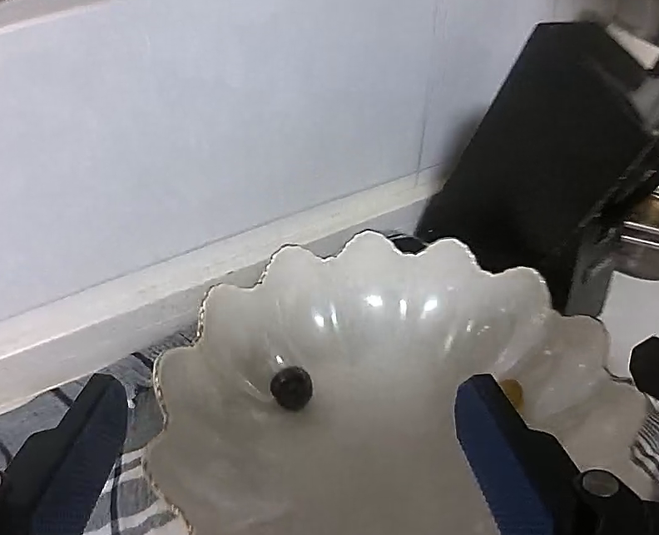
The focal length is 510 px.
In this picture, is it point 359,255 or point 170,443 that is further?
point 359,255

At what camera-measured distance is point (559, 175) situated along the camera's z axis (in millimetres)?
311

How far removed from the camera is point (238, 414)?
1.005ft

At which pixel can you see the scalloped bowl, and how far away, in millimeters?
(381, 471), 296 millimeters

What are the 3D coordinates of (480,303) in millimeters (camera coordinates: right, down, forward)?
(110, 26, 360)

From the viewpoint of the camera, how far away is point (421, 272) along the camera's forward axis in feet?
1.216

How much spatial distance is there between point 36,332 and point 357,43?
30.7cm

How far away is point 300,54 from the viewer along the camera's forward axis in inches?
12.76

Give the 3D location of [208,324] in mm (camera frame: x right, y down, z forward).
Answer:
(-74, 35, 308)

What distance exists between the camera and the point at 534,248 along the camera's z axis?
351 millimetres

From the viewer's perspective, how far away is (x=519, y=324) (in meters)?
0.345

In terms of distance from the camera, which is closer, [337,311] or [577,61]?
[577,61]

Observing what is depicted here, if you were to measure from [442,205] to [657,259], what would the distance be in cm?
23.7

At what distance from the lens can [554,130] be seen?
303 millimetres

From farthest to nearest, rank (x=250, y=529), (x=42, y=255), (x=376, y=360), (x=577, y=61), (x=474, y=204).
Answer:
(x=474, y=204) > (x=376, y=360) > (x=42, y=255) > (x=577, y=61) > (x=250, y=529)

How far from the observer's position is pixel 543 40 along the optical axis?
28.2cm

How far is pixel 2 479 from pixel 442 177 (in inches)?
18.35

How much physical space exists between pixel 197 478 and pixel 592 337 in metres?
0.258
